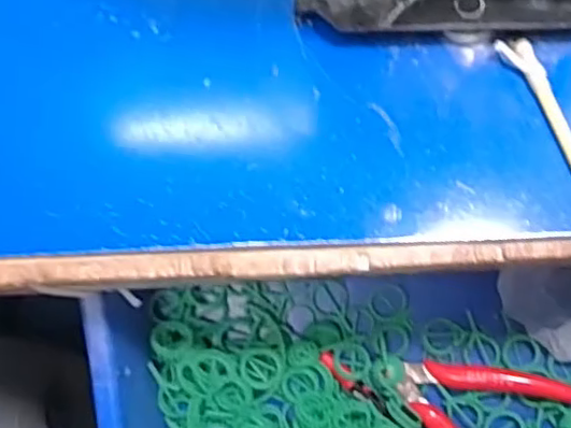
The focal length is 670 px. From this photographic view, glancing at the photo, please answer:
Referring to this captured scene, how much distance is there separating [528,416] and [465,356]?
0.05 m

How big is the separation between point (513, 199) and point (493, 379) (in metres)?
0.15

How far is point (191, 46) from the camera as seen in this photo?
32.9cm

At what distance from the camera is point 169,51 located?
0.33 metres

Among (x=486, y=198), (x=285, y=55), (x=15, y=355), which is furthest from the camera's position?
(x=15, y=355)

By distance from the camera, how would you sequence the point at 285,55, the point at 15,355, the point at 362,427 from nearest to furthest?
the point at 285,55 < the point at 362,427 < the point at 15,355

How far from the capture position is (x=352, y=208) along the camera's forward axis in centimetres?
29.6

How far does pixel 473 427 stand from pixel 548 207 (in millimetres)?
172

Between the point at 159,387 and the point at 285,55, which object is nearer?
the point at 285,55

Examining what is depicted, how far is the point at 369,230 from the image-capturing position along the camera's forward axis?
0.960ft

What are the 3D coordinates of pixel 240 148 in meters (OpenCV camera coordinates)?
(-0.019, -0.029, 0.310)

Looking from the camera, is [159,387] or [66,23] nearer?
[66,23]

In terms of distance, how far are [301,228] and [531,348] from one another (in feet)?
0.64

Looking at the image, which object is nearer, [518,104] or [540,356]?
[518,104]

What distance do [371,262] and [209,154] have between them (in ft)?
0.29

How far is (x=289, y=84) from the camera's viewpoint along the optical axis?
31.7 cm

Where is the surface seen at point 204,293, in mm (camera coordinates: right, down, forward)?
(-49, 50, 429)

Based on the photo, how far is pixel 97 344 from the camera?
0.36 meters

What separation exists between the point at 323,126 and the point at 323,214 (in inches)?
1.65

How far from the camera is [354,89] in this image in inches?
12.33

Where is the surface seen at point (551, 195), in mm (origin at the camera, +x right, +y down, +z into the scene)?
(118, -8, 287)

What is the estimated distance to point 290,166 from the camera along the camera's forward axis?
304mm

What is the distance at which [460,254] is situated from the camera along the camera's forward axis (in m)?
0.29
